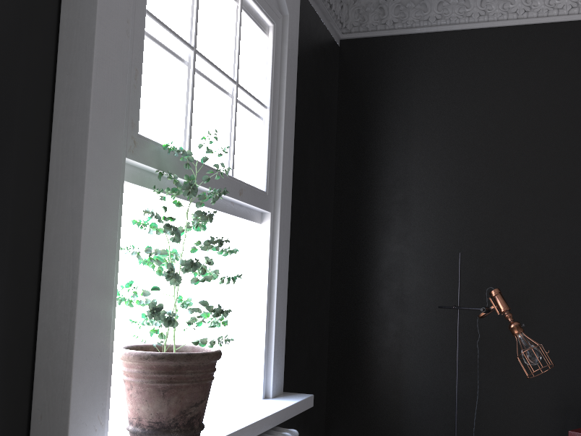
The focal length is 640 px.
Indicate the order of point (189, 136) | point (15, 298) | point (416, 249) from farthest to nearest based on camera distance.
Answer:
point (416, 249), point (189, 136), point (15, 298)

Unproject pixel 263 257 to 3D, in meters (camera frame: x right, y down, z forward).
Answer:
(-0.14, 0.21, 3.43)

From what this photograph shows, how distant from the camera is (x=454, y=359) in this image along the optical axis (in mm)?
4595

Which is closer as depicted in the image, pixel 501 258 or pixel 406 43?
pixel 501 258

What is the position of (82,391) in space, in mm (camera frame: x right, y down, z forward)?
(-616, 513, 1897)

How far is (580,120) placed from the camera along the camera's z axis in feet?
14.8

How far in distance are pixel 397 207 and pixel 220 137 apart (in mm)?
2274

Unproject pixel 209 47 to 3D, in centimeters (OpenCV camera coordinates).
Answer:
(-35, -74, 282)

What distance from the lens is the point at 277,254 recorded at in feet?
11.4

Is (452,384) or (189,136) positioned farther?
(452,384)

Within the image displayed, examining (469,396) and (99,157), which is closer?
(99,157)

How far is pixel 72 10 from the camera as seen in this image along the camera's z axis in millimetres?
2018

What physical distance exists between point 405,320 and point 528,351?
1.20 metres

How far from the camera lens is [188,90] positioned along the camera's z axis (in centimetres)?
264

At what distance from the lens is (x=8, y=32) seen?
183 centimetres

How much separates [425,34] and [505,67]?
2.20 ft

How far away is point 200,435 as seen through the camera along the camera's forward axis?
2.45 meters

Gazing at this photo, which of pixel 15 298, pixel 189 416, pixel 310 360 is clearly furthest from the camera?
pixel 310 360

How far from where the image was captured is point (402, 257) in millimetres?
4814

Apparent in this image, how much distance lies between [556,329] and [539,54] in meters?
1.99

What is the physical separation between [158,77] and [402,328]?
300cm

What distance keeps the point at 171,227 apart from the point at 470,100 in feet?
10.8

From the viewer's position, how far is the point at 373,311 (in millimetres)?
4837
